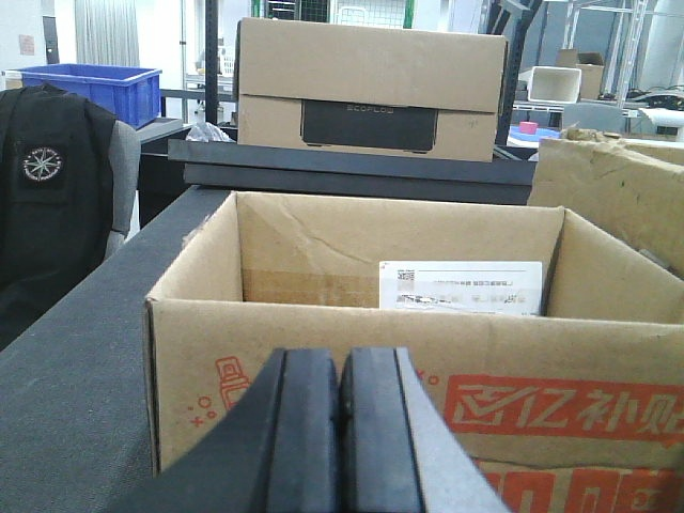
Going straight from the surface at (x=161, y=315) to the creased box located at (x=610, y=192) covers 33 centimetres.
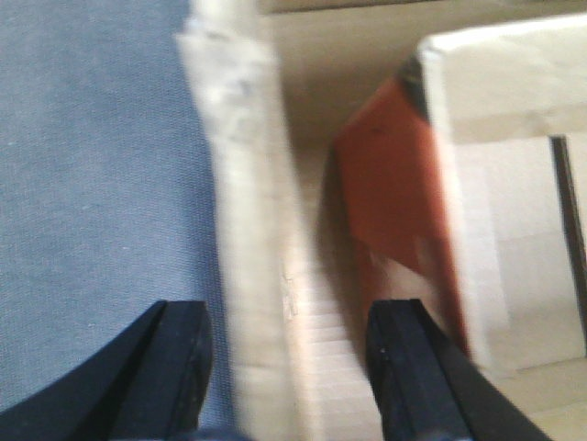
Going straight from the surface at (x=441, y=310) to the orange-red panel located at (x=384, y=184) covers 5 centimetres.
